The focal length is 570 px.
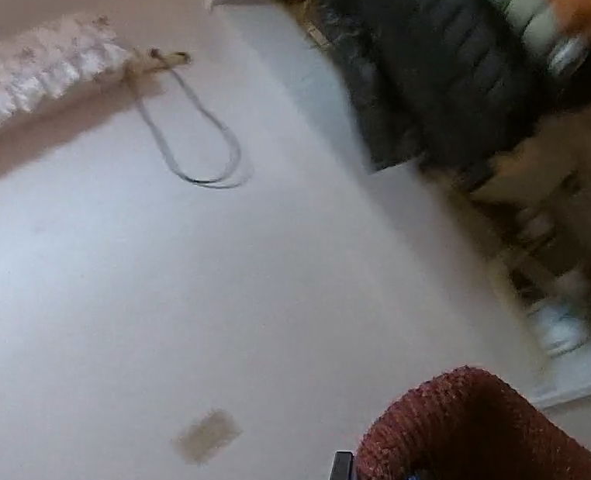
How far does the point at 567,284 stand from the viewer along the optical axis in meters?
1.849

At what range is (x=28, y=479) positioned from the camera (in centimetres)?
138.7

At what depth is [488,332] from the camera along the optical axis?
5.976 feet

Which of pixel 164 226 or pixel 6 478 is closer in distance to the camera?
pixel 6 478

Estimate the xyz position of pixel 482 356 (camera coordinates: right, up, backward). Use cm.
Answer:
(62.2, -38.2, -182.3)

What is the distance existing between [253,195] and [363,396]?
77.0 centimetres

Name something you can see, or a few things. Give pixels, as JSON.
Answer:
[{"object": "dark maroon knit garment", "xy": [461, 419]}]

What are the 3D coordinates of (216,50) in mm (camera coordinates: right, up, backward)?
(-314, 727, -2112)

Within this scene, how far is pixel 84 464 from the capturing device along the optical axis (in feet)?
4.785

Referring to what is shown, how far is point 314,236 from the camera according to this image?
6.497 ft

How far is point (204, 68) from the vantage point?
207.1 centimetres

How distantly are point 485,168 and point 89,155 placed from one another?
126.3cm

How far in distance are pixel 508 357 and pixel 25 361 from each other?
152.8 cm

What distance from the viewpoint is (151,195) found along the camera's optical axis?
6.097 feet

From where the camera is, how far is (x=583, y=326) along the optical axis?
70.74 inches

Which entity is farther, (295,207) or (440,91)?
(295,207)

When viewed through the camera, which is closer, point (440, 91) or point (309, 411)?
point (440, 91)

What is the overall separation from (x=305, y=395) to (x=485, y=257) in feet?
2.565
